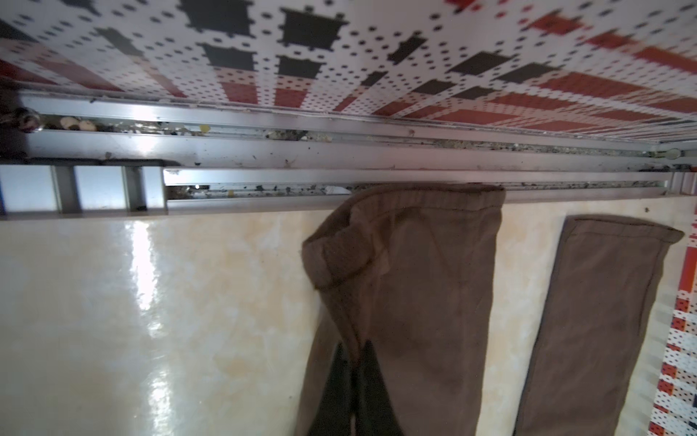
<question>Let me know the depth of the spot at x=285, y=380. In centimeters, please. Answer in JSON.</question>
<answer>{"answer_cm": 17}</answer>
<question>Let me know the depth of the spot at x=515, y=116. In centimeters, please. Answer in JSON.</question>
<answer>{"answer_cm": 22}</answer>
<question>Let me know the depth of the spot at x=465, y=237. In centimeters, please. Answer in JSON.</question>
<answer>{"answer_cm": 21}</answer>
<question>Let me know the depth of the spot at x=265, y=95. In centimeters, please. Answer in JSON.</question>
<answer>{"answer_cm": 16}</answer>
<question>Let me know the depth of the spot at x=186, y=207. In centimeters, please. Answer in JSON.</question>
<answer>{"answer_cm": 15}</answer>
